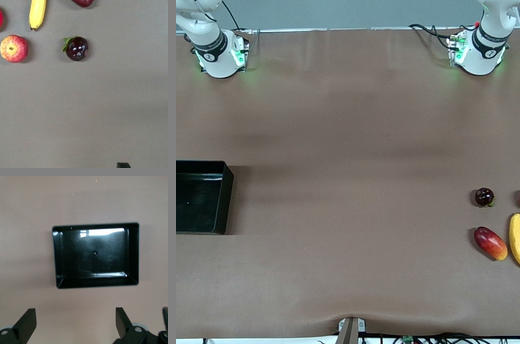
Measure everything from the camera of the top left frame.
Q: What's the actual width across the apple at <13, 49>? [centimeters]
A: The real-world width of the apple at <13, 49> is close to 6.8cm.
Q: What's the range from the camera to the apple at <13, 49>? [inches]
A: The depth of the apple at <13, 49> is 22.6in.
